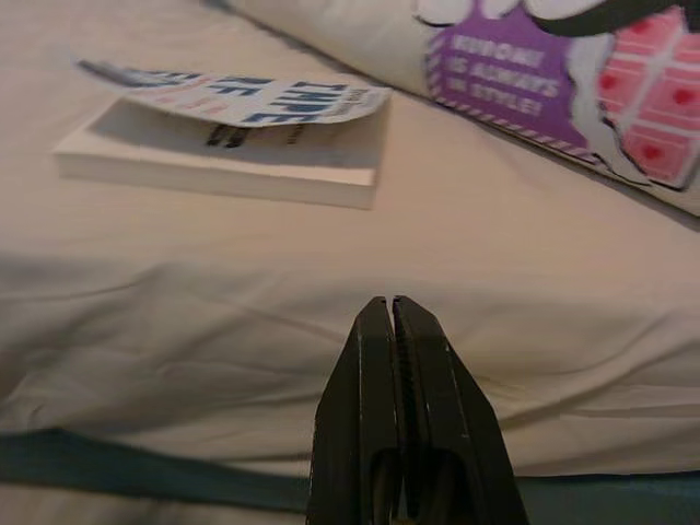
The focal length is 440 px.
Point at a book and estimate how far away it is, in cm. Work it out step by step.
Pixel: (137, 144)
Opposite edges: (54, 151), (381, 156)
Apparent size = √((381 − 54)² + (156 − 151)²) = 327 px
Physical size ≈ 19.2 cm
Distance from the camera = focal length × physical size ÷ apparent size = 440 × 19.2 ÷ 327 = 25.8 cm
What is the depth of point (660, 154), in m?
0.237
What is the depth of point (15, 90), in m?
0.318
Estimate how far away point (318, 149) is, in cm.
26.2
